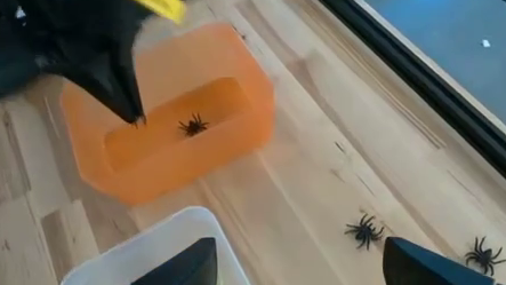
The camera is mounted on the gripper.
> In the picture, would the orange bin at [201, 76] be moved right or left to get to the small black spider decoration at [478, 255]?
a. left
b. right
b.
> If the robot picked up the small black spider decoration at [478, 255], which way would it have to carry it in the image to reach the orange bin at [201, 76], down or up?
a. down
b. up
b.
